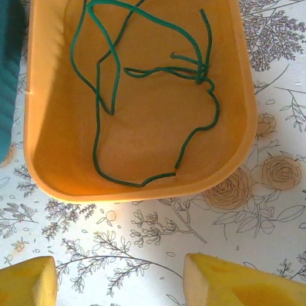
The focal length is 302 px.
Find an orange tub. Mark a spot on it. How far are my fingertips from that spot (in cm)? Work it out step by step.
Where the fingertips would meet: pixel (120, 270), depth ≈ 9.3 cm
Orange tub: pixel (153, 132), depth ≈ 26.2 cm
Ahead = object depth - fingertip depth = 26.2 - 9.3 = 16.9 cm
Right of the fingertips ≈ 3.1 cm
Down from the fingertips ≈ -5.5 cm
Straight-line distance = sqrt(ahead^2 + right^2 + down^2) = sqrt(16.9^2 + 3.1^2 + (-5.5)^2) = 18.0 cm
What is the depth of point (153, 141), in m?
0.260
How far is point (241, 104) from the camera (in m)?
0.191
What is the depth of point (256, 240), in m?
0.218
